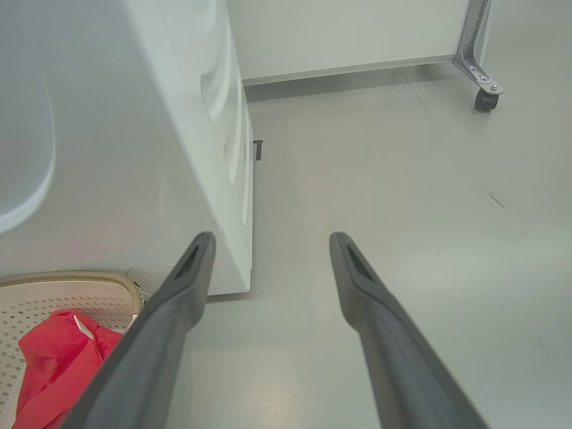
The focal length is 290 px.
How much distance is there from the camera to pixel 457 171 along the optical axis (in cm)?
62.0

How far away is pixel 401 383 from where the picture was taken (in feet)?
0.195

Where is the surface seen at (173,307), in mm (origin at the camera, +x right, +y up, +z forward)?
(-29, -24, 71)

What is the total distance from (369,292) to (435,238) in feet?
1.600

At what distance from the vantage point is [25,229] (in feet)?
0.941

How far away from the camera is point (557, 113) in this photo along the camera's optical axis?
0.718m

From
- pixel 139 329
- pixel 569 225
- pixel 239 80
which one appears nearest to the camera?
pixel 139 329

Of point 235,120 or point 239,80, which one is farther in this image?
point 239,80

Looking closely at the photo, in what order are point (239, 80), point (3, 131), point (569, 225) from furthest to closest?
point (239, 80) > point (569, 225) > point (3, 131)

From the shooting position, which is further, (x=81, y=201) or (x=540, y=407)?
(x=540, y=407)

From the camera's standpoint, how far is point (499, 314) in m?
0.413

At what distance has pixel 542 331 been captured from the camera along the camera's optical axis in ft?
1.284

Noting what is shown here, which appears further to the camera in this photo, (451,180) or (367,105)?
(367,105)

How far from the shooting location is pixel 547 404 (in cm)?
33.3

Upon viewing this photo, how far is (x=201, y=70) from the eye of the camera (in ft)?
1.001

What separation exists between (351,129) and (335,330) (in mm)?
525

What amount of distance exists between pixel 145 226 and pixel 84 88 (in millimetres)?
148

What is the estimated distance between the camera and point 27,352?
32.1cm

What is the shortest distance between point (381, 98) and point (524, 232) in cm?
50.9

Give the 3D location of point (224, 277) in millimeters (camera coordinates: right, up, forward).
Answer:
(-88, -90, 402)

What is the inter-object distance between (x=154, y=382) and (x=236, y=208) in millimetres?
365

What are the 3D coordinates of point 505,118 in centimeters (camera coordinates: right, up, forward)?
(51.1, 22.2, 72.4)

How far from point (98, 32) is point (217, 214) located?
0.591 feet
